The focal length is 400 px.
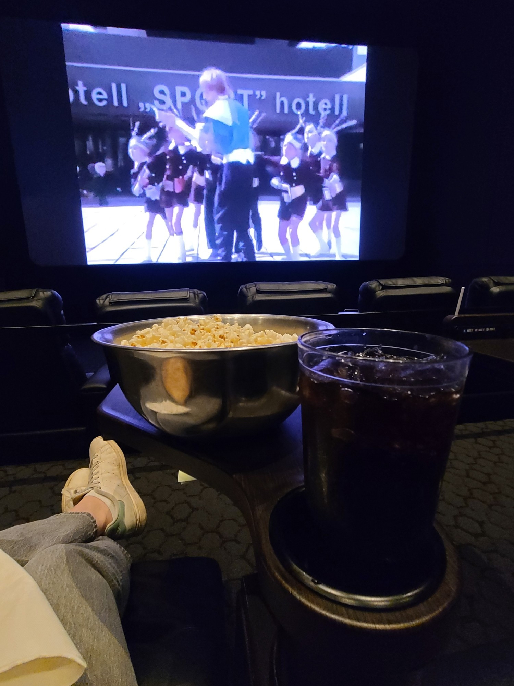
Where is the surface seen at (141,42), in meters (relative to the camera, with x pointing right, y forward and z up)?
(-1.12, 3.88, 2.92)

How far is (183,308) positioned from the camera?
1.97 m

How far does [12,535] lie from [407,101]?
535cm

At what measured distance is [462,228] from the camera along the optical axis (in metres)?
4.79

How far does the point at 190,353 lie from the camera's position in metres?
0.52

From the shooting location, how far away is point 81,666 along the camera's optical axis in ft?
1.51

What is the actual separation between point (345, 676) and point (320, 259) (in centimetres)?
458

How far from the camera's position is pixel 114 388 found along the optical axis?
0.88 m

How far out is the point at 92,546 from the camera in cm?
76

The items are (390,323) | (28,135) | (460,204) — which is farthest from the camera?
(460,204)

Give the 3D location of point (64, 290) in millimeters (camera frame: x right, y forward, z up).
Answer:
(-2132, 4438, 588)

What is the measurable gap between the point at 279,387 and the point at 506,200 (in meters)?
5.12

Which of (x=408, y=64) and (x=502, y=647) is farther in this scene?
(x=408, y=64)

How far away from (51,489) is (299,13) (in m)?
4.74

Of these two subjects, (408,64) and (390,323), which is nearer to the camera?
(390,323)

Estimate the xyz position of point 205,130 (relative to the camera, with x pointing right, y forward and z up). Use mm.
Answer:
(-543, 4184, 2218)

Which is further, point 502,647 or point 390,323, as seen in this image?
point 390,323

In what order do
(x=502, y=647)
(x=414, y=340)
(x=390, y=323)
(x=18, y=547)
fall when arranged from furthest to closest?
(x=390, y=323)
(x=502, y=647)
(x=18, y=547)
(x=414, y=340)

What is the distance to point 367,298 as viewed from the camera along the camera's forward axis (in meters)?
2.11

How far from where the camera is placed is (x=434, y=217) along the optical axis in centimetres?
491

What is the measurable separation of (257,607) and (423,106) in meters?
5.42

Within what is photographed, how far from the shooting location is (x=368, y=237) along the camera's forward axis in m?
4.83

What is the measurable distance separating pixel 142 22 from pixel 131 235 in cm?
198
